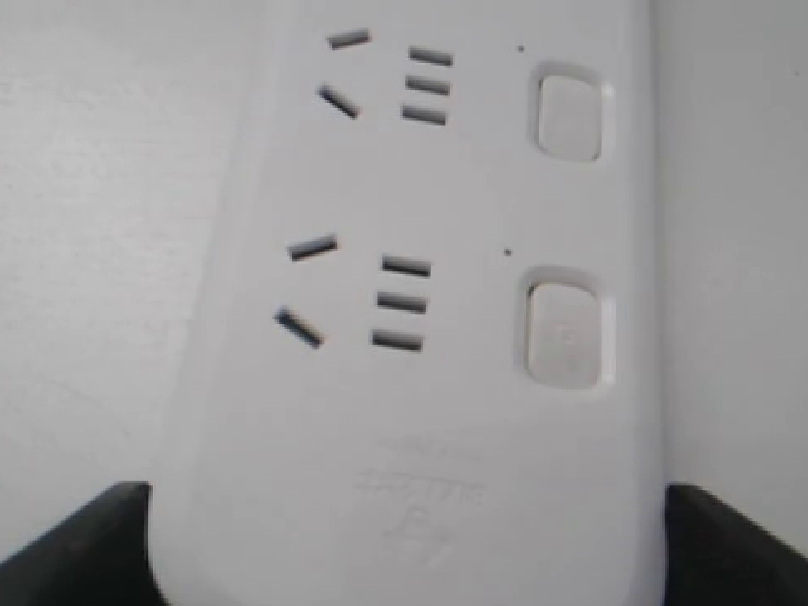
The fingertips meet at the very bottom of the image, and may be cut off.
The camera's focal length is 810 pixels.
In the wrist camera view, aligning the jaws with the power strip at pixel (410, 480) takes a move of 1 mm to the left and 25 mm up.
